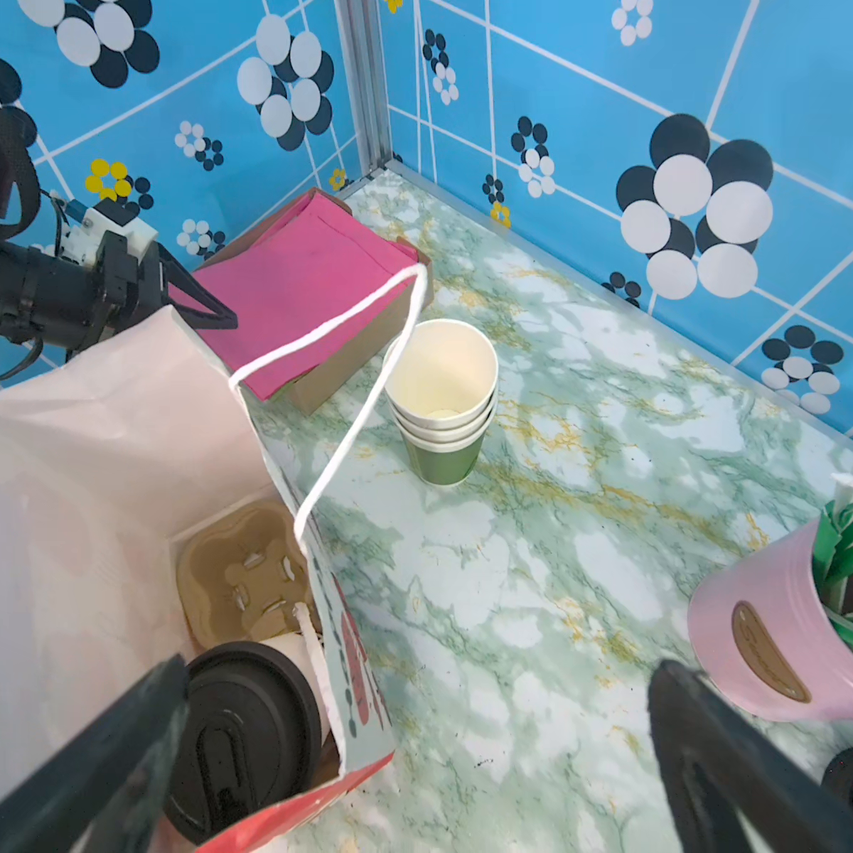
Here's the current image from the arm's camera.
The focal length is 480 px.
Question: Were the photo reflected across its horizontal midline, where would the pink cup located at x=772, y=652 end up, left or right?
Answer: right

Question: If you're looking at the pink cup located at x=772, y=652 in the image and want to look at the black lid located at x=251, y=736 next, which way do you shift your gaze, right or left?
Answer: left

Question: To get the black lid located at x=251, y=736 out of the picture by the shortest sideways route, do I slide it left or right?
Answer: left

